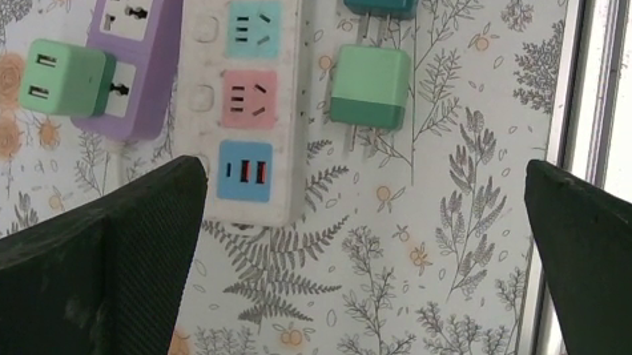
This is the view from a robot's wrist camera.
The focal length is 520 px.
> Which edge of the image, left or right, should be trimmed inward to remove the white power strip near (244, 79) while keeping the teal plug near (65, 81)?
right
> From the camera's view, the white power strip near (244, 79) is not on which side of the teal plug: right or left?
left
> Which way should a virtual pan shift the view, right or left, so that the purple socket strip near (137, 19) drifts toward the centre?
left
